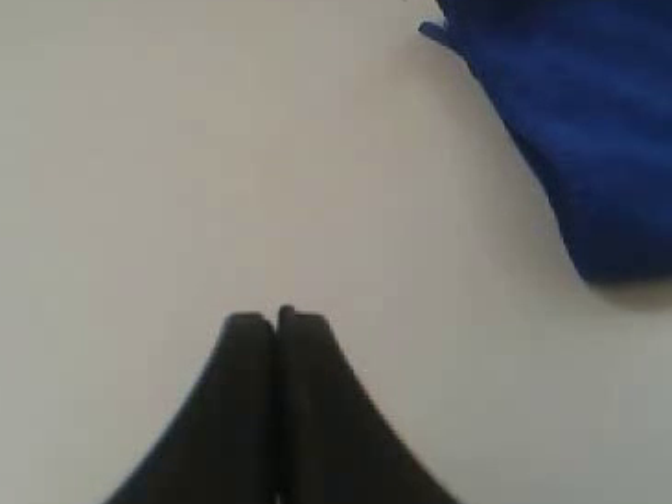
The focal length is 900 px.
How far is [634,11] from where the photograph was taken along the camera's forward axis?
1.196ft

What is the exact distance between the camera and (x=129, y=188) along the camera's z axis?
12.63 inches

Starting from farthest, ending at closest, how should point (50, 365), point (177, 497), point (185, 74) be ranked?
point (185, 74) > point (50, 365) > point (177, 497)

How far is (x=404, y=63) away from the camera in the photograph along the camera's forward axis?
1.206ft

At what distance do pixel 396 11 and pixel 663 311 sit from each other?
17.8 cm

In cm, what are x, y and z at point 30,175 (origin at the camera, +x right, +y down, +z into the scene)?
(-11.3, -2.8, 32.6)

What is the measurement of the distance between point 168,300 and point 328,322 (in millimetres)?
51

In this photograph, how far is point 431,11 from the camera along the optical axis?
39.3cm

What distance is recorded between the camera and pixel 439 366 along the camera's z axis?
0.270m

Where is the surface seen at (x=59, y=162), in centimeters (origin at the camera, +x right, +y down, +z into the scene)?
(-10.3, -3.3, 33.2)

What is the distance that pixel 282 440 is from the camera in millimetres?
95

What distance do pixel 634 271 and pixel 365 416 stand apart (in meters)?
0.215

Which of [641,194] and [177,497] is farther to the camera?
[641,194]

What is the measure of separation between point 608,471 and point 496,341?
1.81 inches

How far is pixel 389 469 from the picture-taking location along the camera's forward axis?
0.272 feet

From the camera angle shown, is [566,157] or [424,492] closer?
[424,492]

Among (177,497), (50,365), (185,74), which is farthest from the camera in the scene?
(185,74)

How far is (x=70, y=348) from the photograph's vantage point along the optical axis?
0.900 feet

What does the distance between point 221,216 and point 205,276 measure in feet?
0.090

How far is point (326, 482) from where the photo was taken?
0.265 feet

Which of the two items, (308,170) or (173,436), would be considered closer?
(173,436)

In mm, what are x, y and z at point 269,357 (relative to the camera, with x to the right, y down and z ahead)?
(-7, 12, 103)

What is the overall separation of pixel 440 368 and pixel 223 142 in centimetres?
12.3
